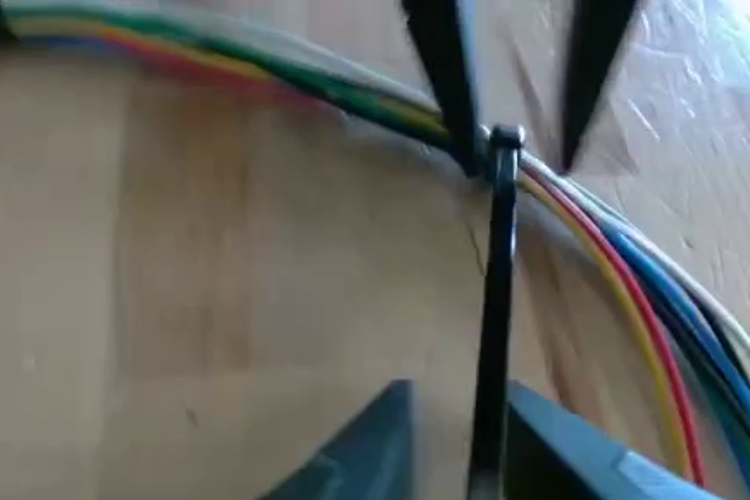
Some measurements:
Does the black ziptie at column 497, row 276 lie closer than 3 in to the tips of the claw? Yep
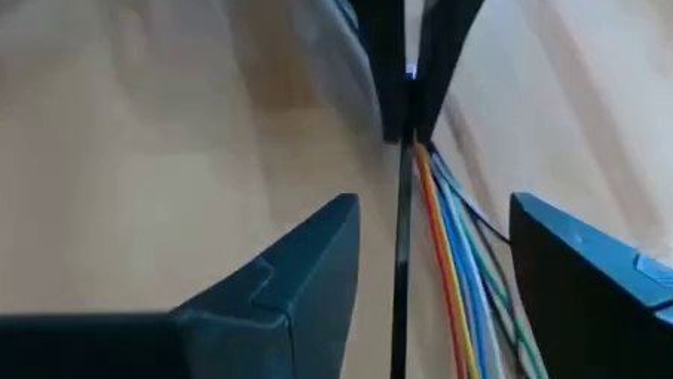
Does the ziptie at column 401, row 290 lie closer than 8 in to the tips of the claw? Yep
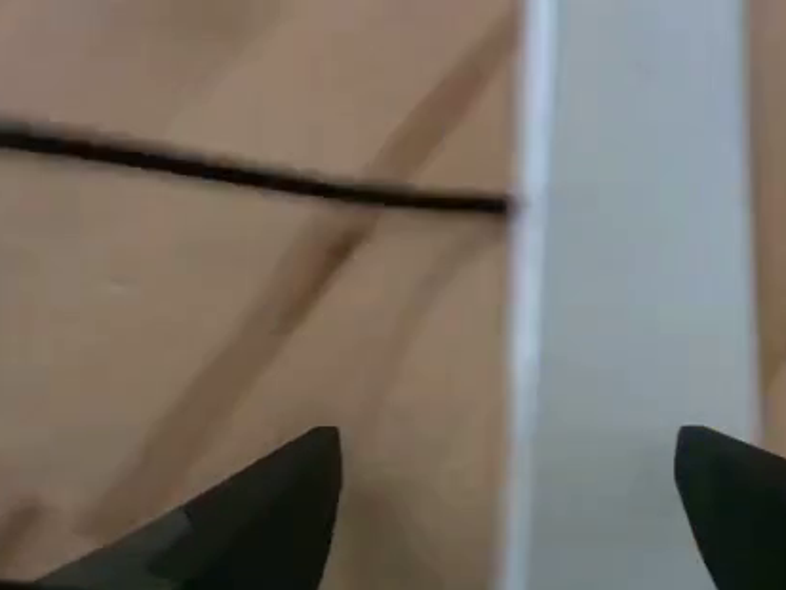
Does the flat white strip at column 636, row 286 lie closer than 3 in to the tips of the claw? Yep
